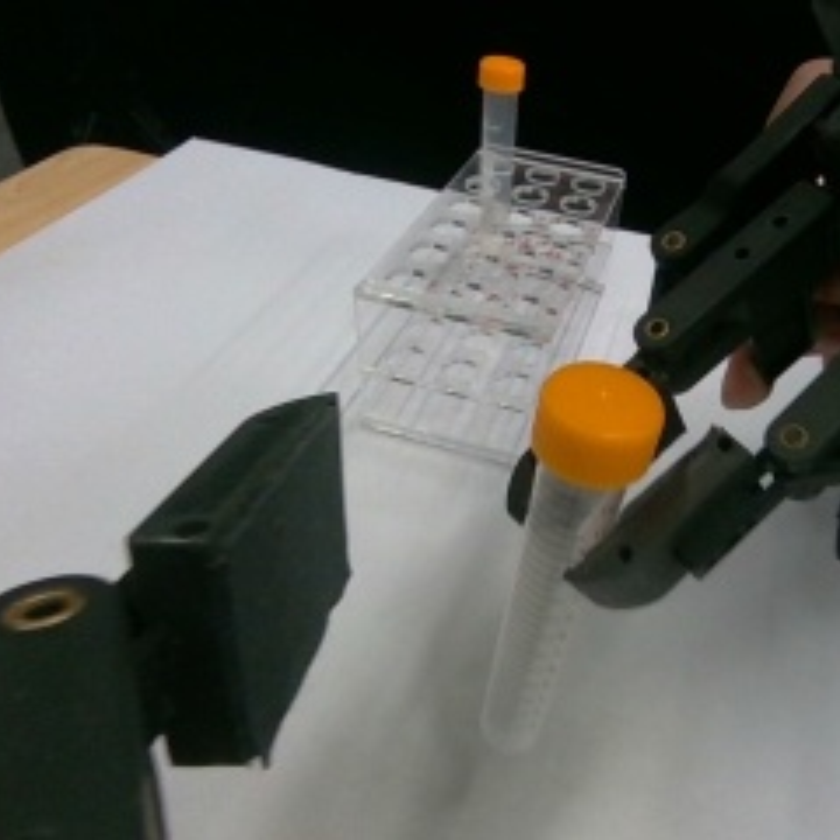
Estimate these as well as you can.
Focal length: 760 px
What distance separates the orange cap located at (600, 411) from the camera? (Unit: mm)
121mm

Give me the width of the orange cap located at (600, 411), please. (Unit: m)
0.020m

